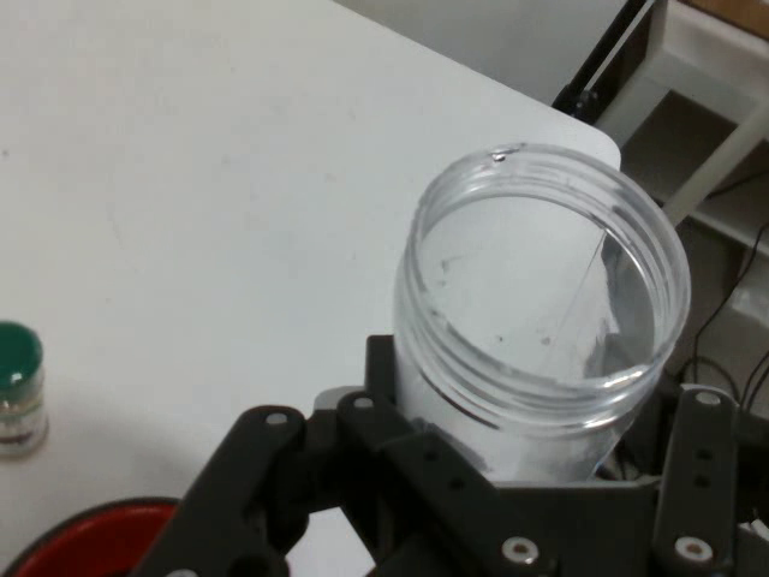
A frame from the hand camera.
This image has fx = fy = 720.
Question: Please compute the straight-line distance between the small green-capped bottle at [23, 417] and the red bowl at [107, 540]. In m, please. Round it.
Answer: 0.08

